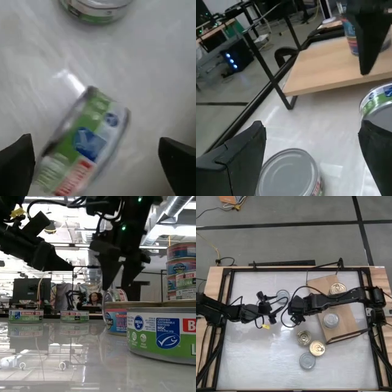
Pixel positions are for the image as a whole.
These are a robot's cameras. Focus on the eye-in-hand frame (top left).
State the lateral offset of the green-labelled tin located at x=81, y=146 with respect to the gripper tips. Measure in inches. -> left 0.4
